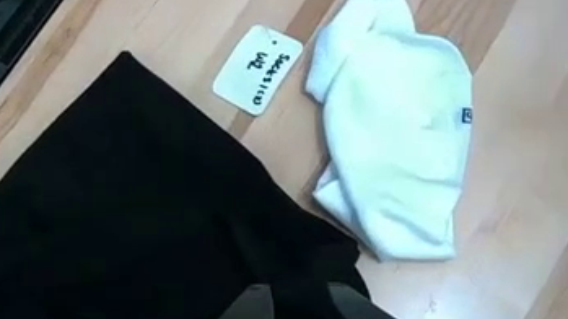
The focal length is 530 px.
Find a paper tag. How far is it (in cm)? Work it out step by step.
Pixel: (266, 52)
Edge pixels: (234, 103), (279, 32)
Apparent size = sqrt((279 - 234)^2 + (103 - 32)^2) = 84 px
Physical size: about 5.0 cm
Depth = focal length * physical size / apparent size = 530 * 5.0 / 84 = 31.5 cm
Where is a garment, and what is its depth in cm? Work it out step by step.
Pixel: (389, 74)
Edge pixels: (324, 109), (471, 109)
Apparent size = 471 - 324 = 147 px
Physical size: about 7.9 cm
Depth = focal length * physical size / apparent size = 530 * 7.9 / 147 = 28.5 cm
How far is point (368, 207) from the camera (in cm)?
25.9
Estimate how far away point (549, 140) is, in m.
0.279
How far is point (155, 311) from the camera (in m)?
0.239
